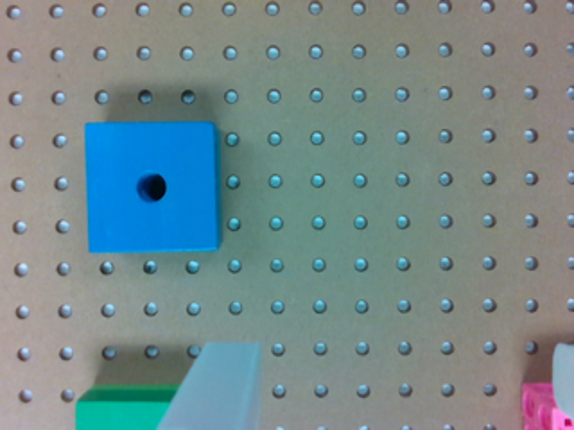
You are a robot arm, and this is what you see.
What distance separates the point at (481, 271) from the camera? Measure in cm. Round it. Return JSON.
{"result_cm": 33}
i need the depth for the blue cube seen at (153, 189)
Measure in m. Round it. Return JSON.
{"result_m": 0.32}
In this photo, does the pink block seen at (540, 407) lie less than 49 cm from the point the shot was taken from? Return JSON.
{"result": true}
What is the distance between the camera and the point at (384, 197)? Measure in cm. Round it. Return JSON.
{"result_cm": 33}
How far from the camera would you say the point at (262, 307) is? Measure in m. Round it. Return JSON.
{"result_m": 0.33}
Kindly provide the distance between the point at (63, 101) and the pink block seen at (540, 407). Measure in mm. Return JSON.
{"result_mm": 325}
